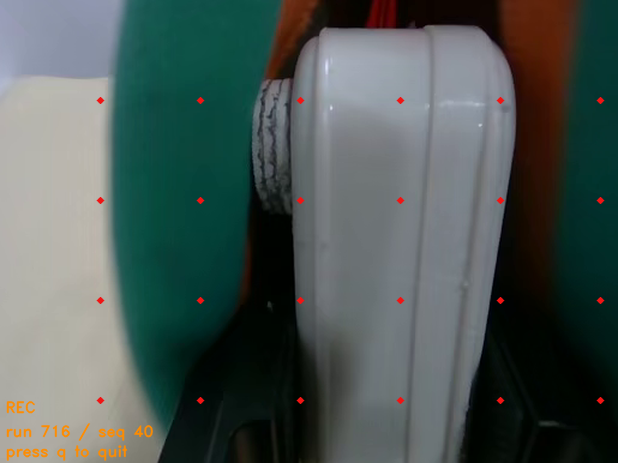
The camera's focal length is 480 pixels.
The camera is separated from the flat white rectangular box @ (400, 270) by 6.1 centimeters.
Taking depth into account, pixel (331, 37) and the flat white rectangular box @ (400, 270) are 3.2 centimeters apart.
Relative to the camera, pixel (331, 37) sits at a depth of 6.3 centimeters.
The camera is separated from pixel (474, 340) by 6.3 centimeters.
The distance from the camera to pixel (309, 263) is 6.3 centimeters.
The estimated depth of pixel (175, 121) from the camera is 6.4 centimeters.
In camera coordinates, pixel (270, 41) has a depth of 6.7 centimeters.
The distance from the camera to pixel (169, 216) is 6.6 centimeters.
